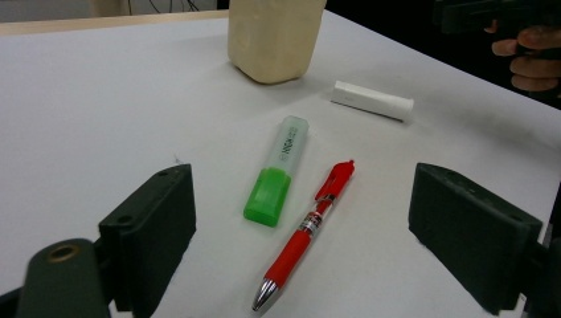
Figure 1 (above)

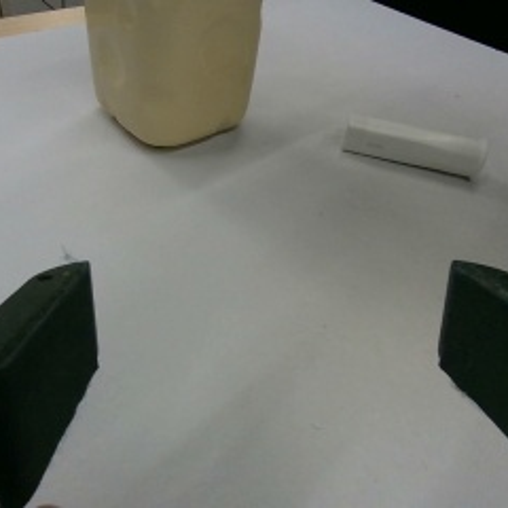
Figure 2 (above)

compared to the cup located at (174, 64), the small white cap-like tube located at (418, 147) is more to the right in this shot.
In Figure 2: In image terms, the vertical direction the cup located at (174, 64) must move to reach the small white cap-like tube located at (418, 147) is down.
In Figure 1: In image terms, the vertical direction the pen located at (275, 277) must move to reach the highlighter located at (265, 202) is up.
